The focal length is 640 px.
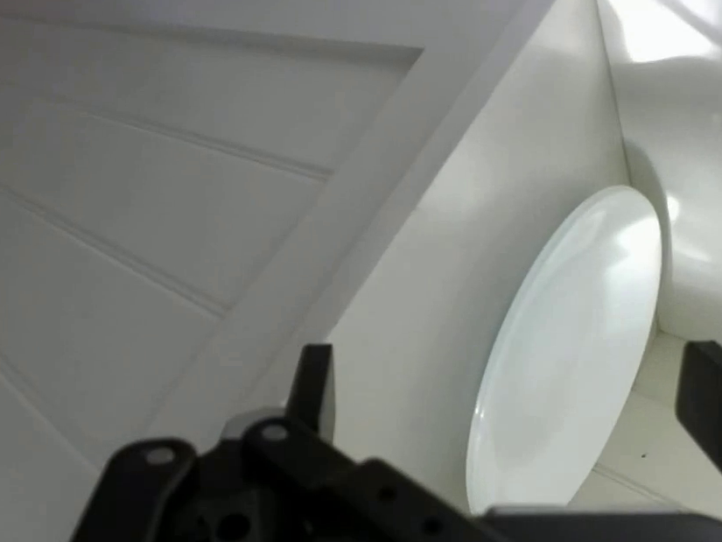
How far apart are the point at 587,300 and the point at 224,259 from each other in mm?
166

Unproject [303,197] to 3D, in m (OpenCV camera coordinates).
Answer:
(-0.022, -0.028, 0.246)

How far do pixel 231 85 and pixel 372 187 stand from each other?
5.41 inches

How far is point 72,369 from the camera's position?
10.19 inches

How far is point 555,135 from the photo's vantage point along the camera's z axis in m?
0.254

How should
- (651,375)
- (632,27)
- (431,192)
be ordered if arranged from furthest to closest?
(651,375), (632,27), (431,192)

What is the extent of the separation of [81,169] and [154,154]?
0.054m

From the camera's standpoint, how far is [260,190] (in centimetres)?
26.3

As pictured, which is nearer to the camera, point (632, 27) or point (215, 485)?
point (215, 485)

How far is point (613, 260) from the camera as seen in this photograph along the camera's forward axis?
297 millimetres

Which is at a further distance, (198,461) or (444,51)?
(444,51)

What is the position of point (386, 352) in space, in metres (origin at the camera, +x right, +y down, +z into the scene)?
(0.008, 0.027, 0.210)

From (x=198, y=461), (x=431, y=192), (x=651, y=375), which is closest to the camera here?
(x=198, y=461)

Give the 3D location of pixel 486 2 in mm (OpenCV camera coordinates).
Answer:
(50, -108, 259)

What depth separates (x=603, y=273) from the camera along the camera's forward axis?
0.970 feet

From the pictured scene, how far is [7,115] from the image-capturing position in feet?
1.450

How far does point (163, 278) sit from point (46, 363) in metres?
0.061

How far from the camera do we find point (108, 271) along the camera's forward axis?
0.284m

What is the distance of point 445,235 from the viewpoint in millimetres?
217

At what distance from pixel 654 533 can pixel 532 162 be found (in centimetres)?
17.9

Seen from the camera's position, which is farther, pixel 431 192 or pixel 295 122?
pixel 295 122

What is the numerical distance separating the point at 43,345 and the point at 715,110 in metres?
0.295

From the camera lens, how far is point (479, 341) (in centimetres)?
25.1
